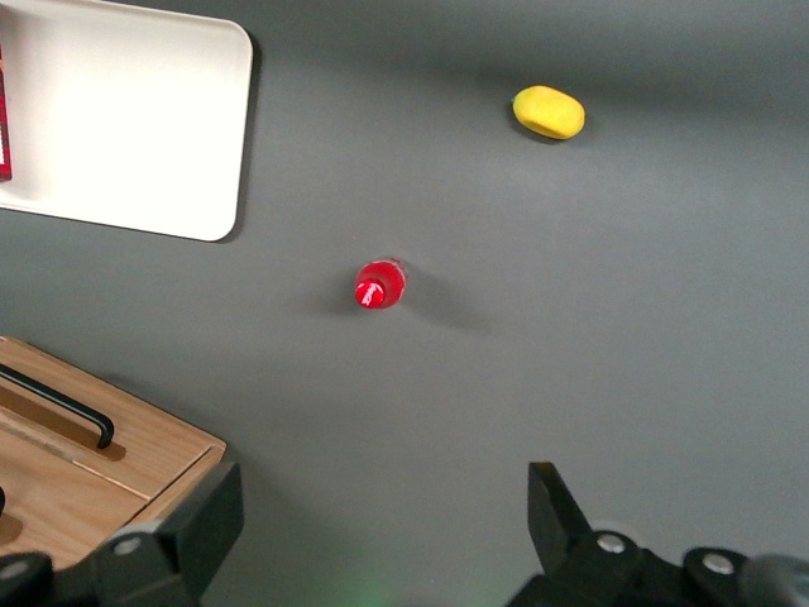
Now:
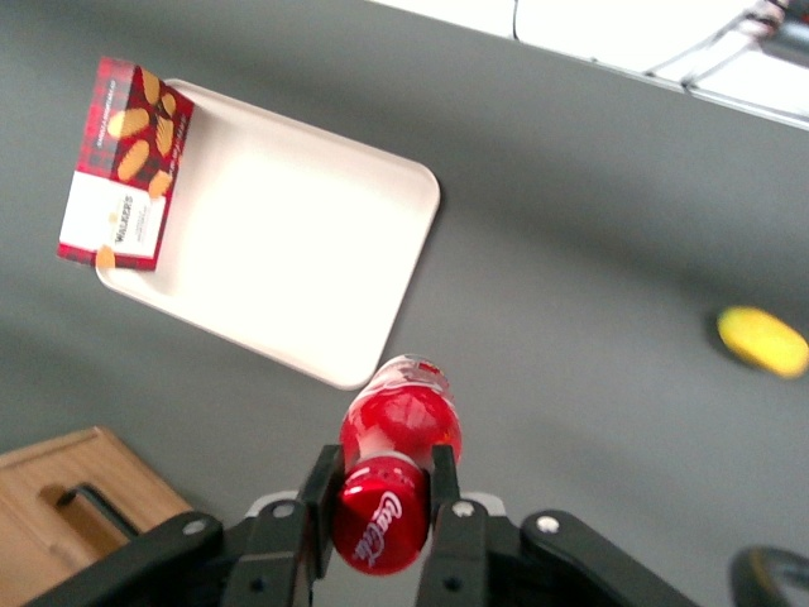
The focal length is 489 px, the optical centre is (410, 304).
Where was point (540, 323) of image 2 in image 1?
[367, 142]
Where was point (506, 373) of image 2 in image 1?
[348, 194]
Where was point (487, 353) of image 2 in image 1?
[328, 180]
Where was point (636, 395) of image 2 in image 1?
[461, 186]
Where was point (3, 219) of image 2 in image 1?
out of view
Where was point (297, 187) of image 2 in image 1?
[123, 68]
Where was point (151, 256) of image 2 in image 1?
[1, 162]
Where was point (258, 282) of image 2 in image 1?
[113, 166]
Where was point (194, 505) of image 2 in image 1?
[113, 380]
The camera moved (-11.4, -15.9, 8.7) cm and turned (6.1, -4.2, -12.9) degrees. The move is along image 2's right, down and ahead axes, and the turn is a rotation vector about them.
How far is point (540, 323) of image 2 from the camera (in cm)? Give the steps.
In image 1: (367, 142)
Lens distortion: small
With the camera's turn undone = (367, 142) rotated by (-6.1, 4.2, 12.9) degrees = (434, 196)
Parallax in y = 196 - 323 = -127 px
Pixels from centre = 196 - 304 = -108 px
Depth = (focal length * move down - pixels from centre * move ahead) / parallax = (489 * (-15.9) - (-108) * 8.7) / (-127) = (-7775.1 - (-939.6)) / (-127) = -6835.5 / (-127) = 53.8 cm
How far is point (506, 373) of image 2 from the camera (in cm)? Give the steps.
In image 1: (348, 194)
Lens distortion: small
With the camera's turn undone = (348, 194) rotated by (-6.1, 4.2, 12.9) degrees = (404, 241)
Parallax in y = 241 - 373 = -132 px
Pixels from centre = 241 - 304 = -63 px
Depth = (focal length * move down - pixels from centre * move ahead) / parallax = (489 * (-15.9) - (-63) * 8.7) / (-132) = (-7775.1 - (-548.1)) / (-132) = -7227 / (-132) = 54.8 cm
